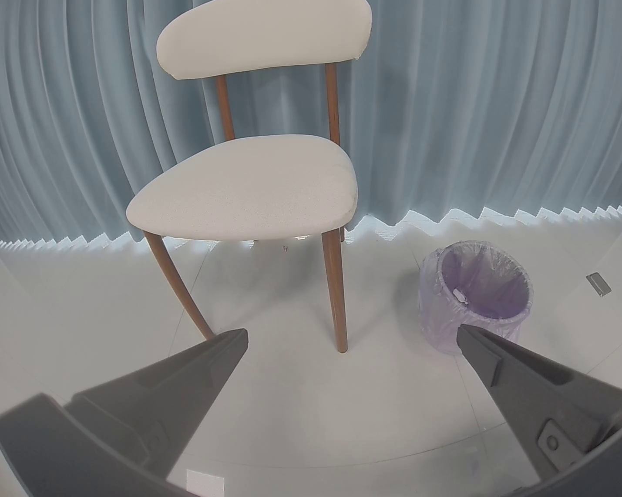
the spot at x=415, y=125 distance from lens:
59.9 cm.
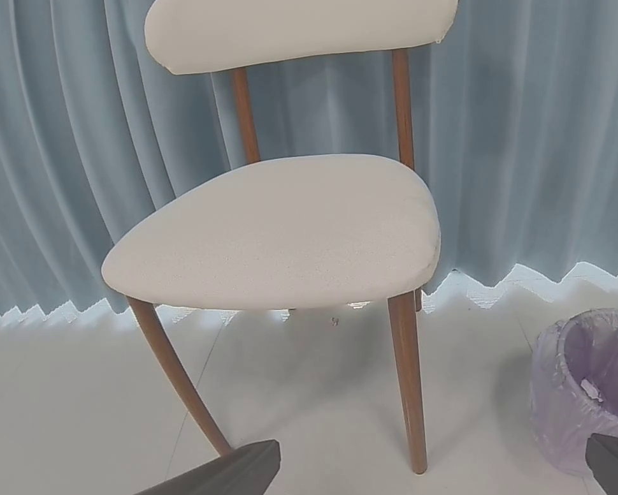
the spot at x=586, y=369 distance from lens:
43.1 cm.
